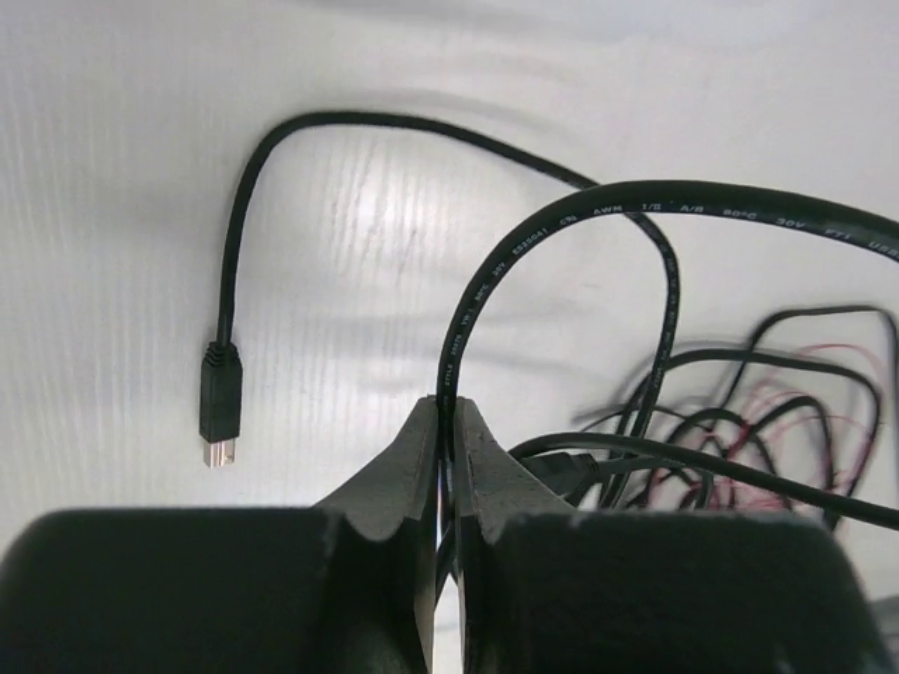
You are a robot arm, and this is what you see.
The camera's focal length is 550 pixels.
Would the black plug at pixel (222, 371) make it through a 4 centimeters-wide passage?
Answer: Yes
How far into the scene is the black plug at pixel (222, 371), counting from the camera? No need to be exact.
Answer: Roughly 22 centimeters
